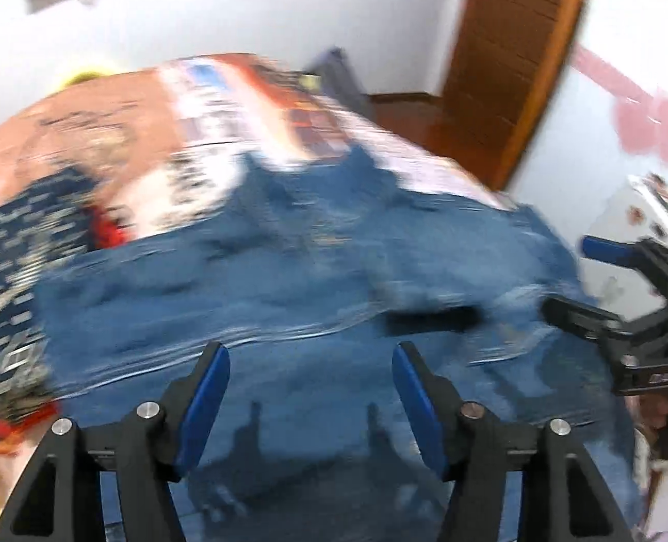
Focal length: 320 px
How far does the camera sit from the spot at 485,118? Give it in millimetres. roughly 1673 mm
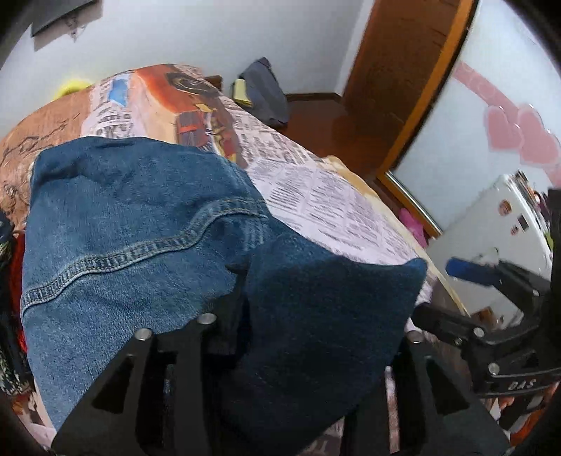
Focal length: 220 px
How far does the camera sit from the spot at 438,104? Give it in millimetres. roughly 665 mm
